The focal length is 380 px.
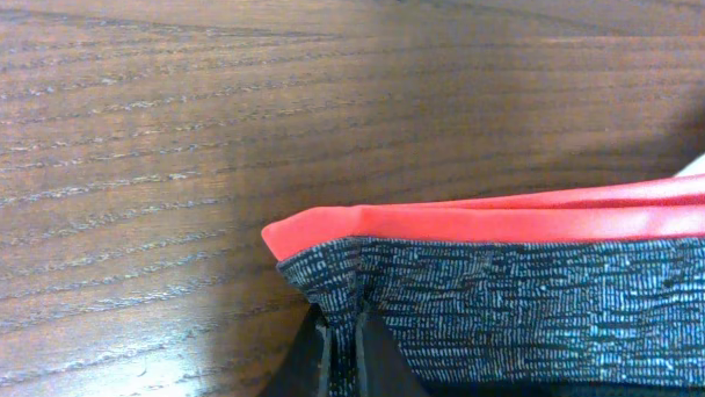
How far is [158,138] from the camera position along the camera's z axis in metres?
0.100

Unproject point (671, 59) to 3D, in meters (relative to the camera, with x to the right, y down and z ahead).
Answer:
(0.105, -0.046, 0.125)

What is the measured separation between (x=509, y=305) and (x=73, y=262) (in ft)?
0.378

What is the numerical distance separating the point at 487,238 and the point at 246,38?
0.086 meters

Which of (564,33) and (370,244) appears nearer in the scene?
(370,244)

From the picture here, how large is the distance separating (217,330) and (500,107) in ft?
0.339

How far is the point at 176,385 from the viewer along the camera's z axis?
9.6 cm

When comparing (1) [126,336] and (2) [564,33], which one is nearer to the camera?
(1) [126,336]

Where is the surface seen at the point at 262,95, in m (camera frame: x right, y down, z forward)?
(-0.025, -0.029, 0.105)

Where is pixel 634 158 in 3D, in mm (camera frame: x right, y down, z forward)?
(89, -13, 120)

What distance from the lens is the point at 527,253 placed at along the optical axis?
3.97 inches

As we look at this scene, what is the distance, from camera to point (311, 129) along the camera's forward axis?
10.6cm

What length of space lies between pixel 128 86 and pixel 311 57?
0.167 feet

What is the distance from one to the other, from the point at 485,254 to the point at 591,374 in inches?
1.83

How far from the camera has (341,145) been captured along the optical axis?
0.107 meters

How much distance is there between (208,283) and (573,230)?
0.323 feet

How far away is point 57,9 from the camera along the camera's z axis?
0.325 feet

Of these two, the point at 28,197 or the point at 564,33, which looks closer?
the point at 28,197

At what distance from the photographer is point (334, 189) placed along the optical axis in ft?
0.347

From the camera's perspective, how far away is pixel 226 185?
10.2cm

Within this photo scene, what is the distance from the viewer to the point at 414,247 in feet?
0.321
